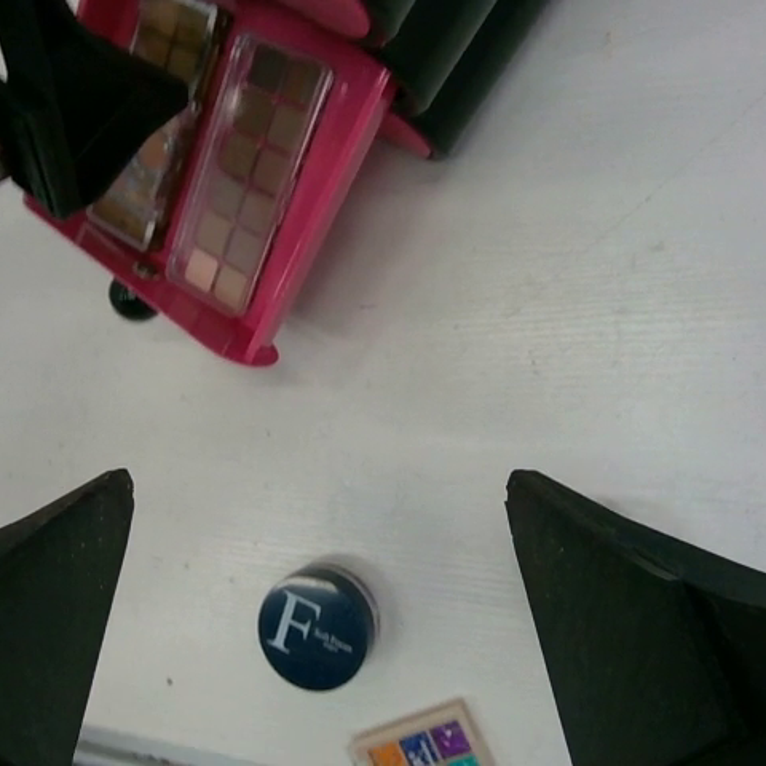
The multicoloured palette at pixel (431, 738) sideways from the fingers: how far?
6.0 centimeters to the right
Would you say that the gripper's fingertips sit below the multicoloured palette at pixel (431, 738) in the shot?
no
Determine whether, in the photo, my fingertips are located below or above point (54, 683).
above
